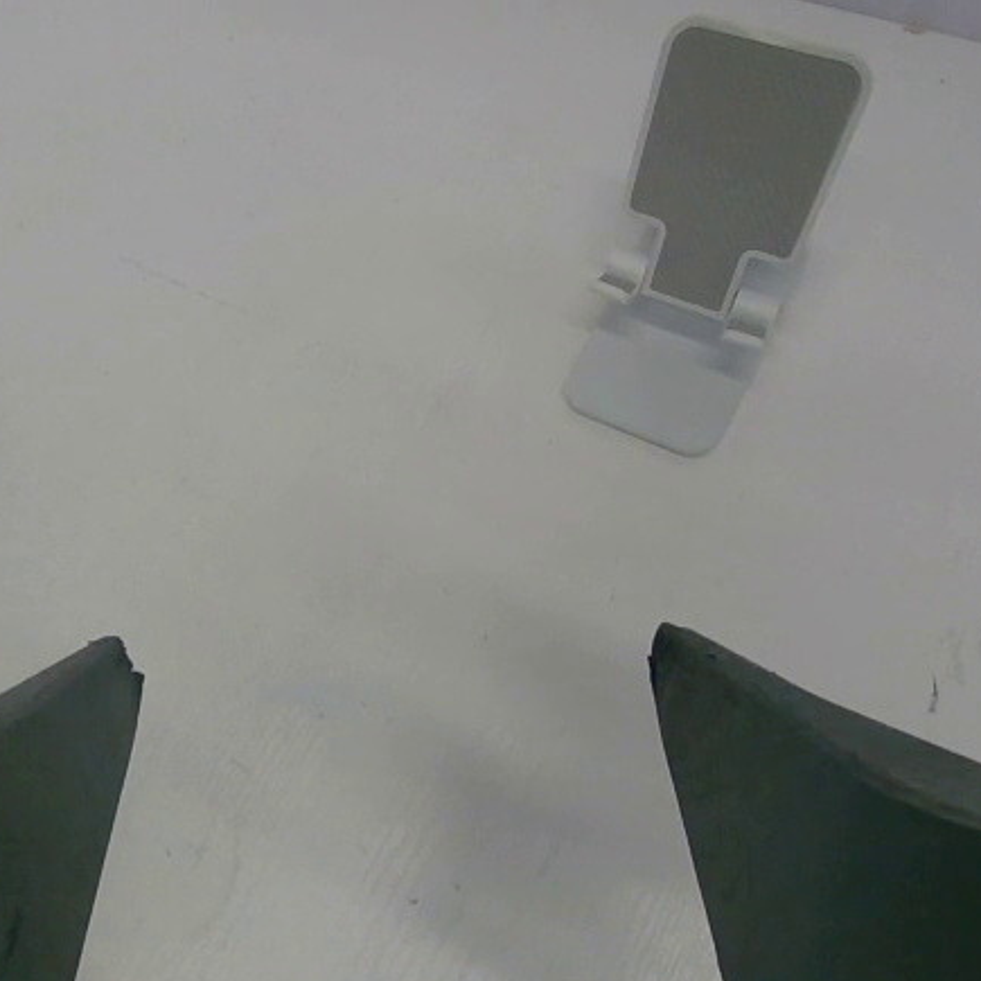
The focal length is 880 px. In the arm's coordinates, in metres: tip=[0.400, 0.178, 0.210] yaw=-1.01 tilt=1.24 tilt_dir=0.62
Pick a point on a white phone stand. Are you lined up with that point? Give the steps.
White phone stand: at (752, 116)
Going straight down, the gripper lands at: (491, 775)
Offset right in the image ≈ 0.100 m
Offset up in the image ≈ 0.193 m
Image right, in the arm's axes = (cos(yaw), sin(yaw)) = (cos(-1.01), sin(-1.01)) = (0.532, -0.847)
Image up, in the arm's axes = (-sin(yaw), cos(yaw)) = (0.847, 0.532)
Move = offset right × image right + offset up × image up = 0.100 × (0.532, -0.847) + 0.193 × (0.847, 0.532) = (0.217, 0.018) m
New position = tip + move = (0.400, 0.178) + (0.217, 0.018) = (0.617, 0.196) m
Length of the move = √(0.217² + 0.018²) = 0.218 m
Lined up (within 0.02 m)? 0.218 ≥ 0.02, so no
